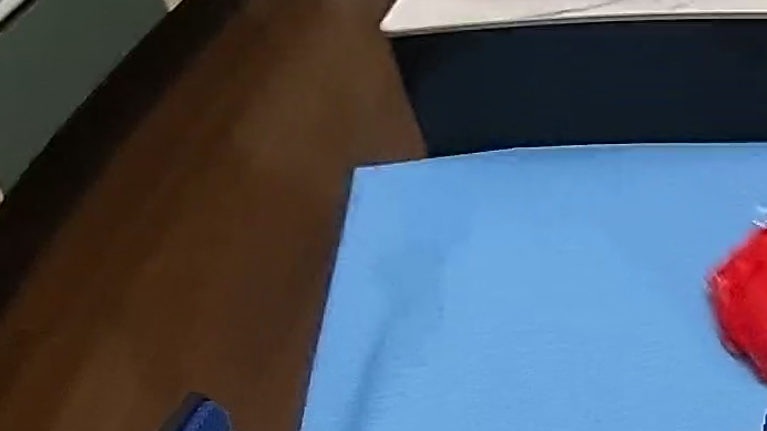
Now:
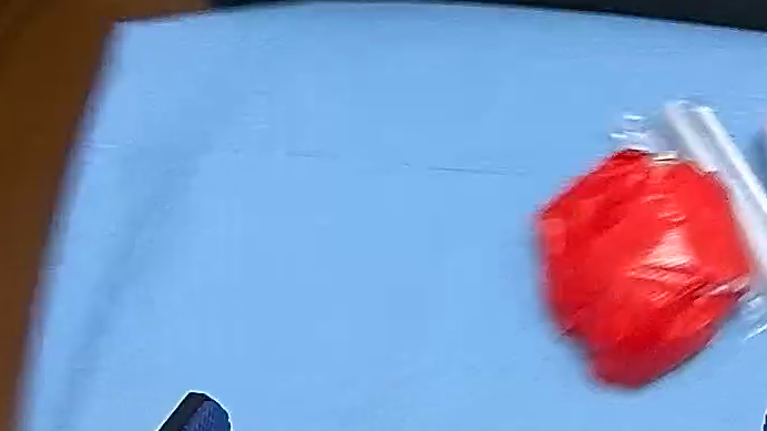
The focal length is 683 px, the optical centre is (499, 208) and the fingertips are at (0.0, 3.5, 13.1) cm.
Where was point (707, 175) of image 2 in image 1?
out of view
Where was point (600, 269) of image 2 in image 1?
[756, 306]
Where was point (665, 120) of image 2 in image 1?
out of view
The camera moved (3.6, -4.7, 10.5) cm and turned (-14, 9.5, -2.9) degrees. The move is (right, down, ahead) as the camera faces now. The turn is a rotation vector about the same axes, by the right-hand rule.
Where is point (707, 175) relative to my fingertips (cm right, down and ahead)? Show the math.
In image 1: out of view, so can't triangulate
Estimated depth ≈ 24.5 cm
Right of the camera ≈ 7.7 cm
Down from the camera ≈ -1.2 cm
Offset = (right, down, depth) - fingertips = (7.7, -1.2, 24.5) - (0.0, 3.5, 13.1) = (7.7, -4.7, 11.4) cm
Would closing now pinch that exact spot? no
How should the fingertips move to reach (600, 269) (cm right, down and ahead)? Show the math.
In image 1: (756, 306)
Lens distortion: too large to triangulate
Estimated depth ≈ 22.7 cm
Right of the camera = (x - centre x) · depth / focal length = (600 - 499) · 22.7 / 683 = 3.4 cm
Down from the camera = (y - centre y) · depth / focal length = (269 - 208) · 22.7 / 683 = 2.0 cm
Offset = (right, down, depth) - fingertips = (3.4, 2.0, 22.7) - (0.0, 3.5, 13.1) = (3.4, -1.5, 9.6) cm
Would closing now pinch that exact spot? no
